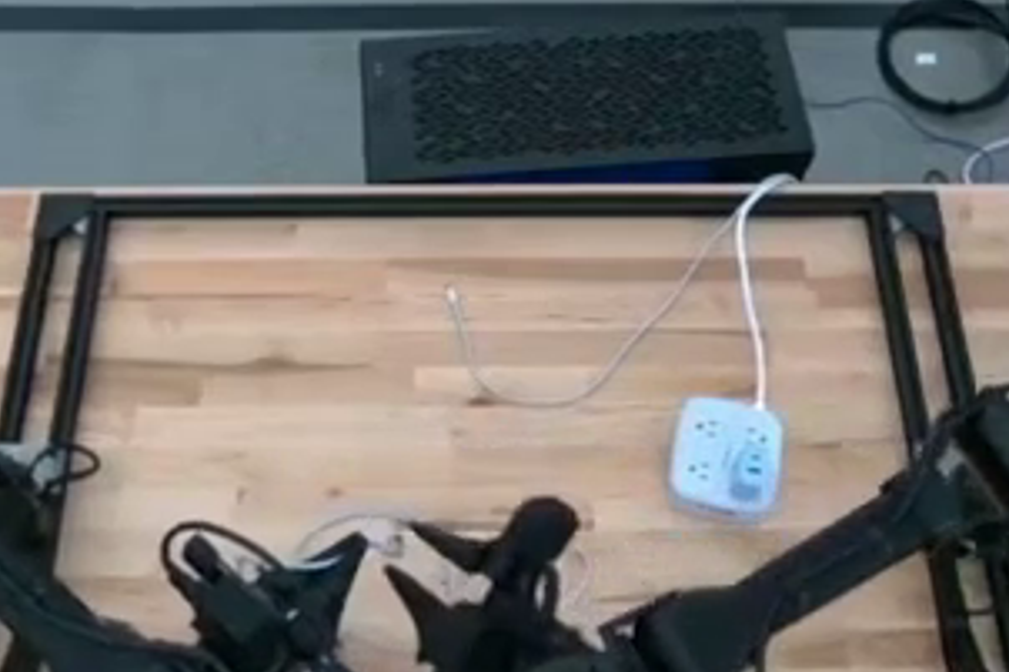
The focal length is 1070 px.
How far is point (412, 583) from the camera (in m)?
0.801
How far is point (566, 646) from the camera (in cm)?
72.7
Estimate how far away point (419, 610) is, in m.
0.780
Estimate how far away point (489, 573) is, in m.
0.750
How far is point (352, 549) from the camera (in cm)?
77.1
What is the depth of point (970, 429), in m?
0.698
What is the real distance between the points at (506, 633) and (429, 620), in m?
0.087
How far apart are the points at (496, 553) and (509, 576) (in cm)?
2.4
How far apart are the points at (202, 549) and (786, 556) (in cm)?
40.2
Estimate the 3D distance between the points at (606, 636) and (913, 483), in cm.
21.5
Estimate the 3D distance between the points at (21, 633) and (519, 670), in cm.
32.0
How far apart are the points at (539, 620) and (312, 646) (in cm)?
15.7
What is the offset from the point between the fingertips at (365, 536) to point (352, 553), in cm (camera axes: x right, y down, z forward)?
-0.8, 1.0, -1.3
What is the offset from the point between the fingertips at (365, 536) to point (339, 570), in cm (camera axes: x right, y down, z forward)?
-1.7, 2.0, -2.1
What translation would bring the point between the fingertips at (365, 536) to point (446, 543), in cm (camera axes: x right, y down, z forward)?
5.9, 0.4, -0.6
